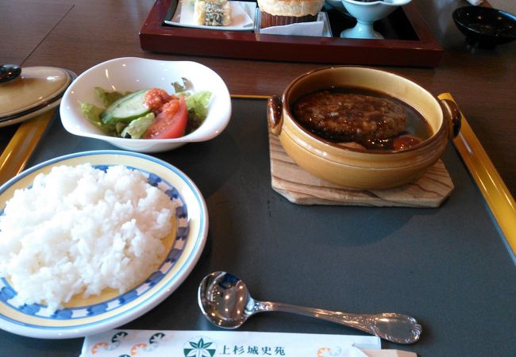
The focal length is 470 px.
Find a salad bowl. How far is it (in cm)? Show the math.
Pixel: (140, 81)
Edge pixels: (63, 98), (229, 98)
Span in pixels = 229 − 63 = 166 px
True span ≈ 19.0 cm
Distance = focal length × true span ÷ span in pixels = 470 × 19.0 ÷ 166 = 53.8 cm
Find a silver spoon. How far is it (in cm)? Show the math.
Pixel: (242, 306)
Edge pixels: (198, 295), (420, 332)
Span in pixels = √((420 − 198)² + (332 − 295)²) = 225 px
True span ≈ 17.7 cm
Distance = focal length × true span ÷ span in pixels = 470 × 17.7 ÷ 225 = 37.0 cm
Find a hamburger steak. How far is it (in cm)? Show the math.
Pixel: (349, 116)
Edge pixels: (292, 110), (406, 121)
Span in pixels = √((406 − 292)² + (121 − 110)²) = 115 px
True span ≈ 11.3 cm
Distance = focal length × true span ÷ span in pixels = 470 × 11.3 ÷ 115 = 46.2 cm
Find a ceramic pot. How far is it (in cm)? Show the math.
Pixel: (358, 158)
Edge pixels: (269, 123), (456, 134)
Span in pixels = √((456 − 269)² + (134 − 123)²) = 187 px
True span ≈ 17.5 cm
Distance = focal length × true span ÷ span in pixels = 470 × 17.5 ÷ 187 = 44.0 cm
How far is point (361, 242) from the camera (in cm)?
42.9
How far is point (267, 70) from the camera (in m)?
0.665
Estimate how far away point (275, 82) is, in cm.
64.2
